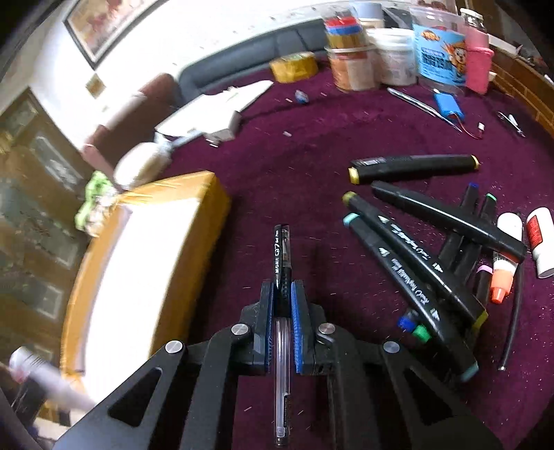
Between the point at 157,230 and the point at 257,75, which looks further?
the point at 257,75

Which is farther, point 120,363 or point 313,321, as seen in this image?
point 120,363

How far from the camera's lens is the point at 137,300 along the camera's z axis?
0.199 metres

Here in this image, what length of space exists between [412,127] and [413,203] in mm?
140

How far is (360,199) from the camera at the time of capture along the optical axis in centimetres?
16.5

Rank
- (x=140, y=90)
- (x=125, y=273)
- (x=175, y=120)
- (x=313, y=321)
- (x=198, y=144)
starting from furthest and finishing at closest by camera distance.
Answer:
(x=140, y=90) > (x=175, y=120) > (x=198, y=144) > (x=125, y=273) > (x=313, y=321)

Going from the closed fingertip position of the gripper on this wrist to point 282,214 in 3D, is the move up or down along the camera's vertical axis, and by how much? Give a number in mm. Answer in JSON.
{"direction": "up", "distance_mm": 55}

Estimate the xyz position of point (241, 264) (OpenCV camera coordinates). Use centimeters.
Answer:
(-3.2, 2.7, 18.3)

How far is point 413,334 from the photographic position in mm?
109

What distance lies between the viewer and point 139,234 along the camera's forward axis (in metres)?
0.262

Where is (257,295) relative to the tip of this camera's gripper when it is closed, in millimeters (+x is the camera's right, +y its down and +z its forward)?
(-17, 12, 35)

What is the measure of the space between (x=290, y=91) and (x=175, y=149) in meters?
0.263

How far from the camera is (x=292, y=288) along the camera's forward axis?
4.43 inches

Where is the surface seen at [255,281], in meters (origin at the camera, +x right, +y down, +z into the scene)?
(-0.019, 0.039, 0.171)

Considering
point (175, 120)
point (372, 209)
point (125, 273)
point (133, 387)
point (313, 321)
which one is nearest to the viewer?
point (133, 387)

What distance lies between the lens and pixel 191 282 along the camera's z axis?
0.171 metres

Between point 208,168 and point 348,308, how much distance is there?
26.1cm

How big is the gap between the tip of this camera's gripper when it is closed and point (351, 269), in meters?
0.058

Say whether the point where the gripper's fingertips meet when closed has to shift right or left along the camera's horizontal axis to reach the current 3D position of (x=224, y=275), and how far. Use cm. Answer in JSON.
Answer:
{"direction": "left", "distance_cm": 4.9}

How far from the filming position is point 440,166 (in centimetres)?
15.3

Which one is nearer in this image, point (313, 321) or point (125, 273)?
point (313, 321)

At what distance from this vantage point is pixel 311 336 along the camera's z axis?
79mm

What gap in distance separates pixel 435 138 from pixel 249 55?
1.362 m

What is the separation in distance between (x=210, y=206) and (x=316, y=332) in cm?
15.7

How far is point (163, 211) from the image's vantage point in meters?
0.263

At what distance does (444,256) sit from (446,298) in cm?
3.4

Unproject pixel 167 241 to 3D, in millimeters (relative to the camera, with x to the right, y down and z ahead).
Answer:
(-131, 8, 228)
